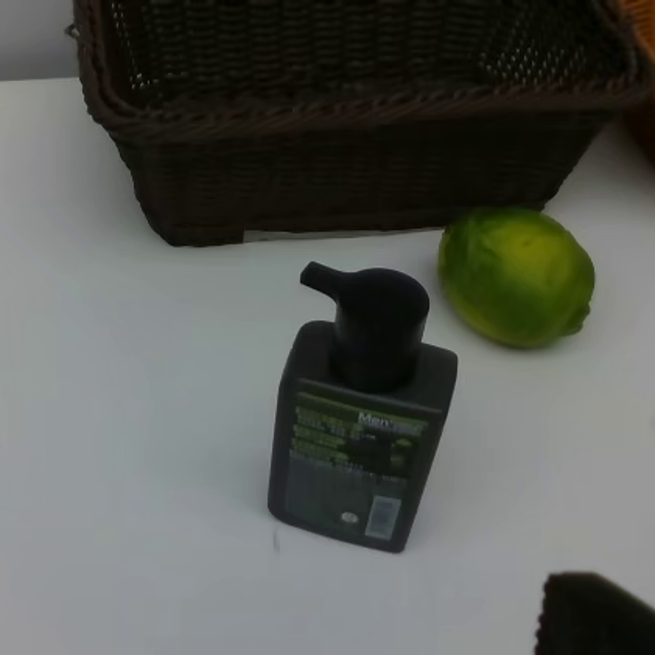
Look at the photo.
### Wrist camera view: which way, up or down, to aim the gripper at the dark brown basket at [257, 115]?
up

### Approach-axis distance from fingertips to the green citrus at [515, 273], please. Give it in cm.
about 34.1 cm

### Find the left/right offset of the dark brown basket at [257, 115] relative to the tips of the gripper. Give it in cm.
right: 2.6 cm

### right shift needed to reach the dark bottle at [364, 388]? Answer yes or no.
yes

### From the wrist camera, does the green citrus at [515, 273] show up left or right of the gripper?
right

